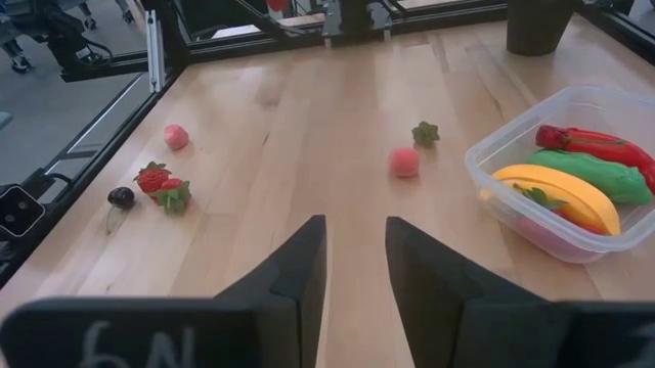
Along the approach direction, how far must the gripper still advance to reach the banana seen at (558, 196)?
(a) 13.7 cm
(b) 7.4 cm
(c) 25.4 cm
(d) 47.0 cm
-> a
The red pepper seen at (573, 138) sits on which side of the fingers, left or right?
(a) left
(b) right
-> b
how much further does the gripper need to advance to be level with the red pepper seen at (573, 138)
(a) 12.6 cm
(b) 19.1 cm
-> b
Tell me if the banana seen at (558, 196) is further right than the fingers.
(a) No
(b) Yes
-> b
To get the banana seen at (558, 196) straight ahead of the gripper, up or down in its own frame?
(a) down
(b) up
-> a
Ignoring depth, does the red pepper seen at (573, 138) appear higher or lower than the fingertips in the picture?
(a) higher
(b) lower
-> a
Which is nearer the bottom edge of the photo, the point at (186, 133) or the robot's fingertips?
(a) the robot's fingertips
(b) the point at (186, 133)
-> a
